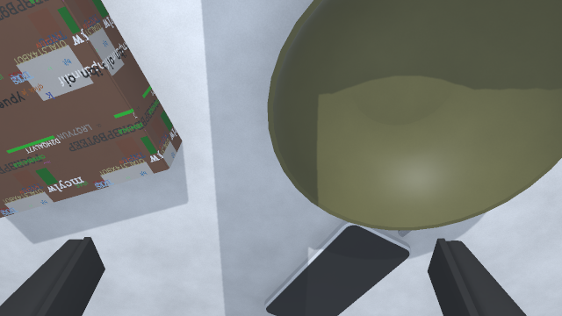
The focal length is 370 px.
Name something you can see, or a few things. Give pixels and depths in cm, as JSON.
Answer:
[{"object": "bowl", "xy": [418, 107], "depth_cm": 24.5}, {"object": "phone", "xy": [338, 272], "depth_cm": 33.2}]

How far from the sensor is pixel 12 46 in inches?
7.70

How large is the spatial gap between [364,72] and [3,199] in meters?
0.258

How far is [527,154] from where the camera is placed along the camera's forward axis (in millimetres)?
221

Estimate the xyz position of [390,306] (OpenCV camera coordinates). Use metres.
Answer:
(0.109, 0.149, 0.373)

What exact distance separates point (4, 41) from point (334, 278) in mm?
294

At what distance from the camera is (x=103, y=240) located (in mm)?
326

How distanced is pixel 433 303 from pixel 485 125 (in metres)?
0.211

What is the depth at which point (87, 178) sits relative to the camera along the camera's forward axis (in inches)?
9.61

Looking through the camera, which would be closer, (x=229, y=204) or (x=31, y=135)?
(x=31, y=135)

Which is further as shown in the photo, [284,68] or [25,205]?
[25,205]

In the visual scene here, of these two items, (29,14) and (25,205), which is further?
(25,205)

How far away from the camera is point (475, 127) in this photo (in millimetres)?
241

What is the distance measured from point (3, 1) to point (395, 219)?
0.813 feet

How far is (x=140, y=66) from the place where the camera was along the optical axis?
0.236 metres

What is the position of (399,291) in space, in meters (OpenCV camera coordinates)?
(0.115, 0.129, 0.359)

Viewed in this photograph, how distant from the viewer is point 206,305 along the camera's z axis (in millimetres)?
377

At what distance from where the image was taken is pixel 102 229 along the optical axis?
1.047 feet
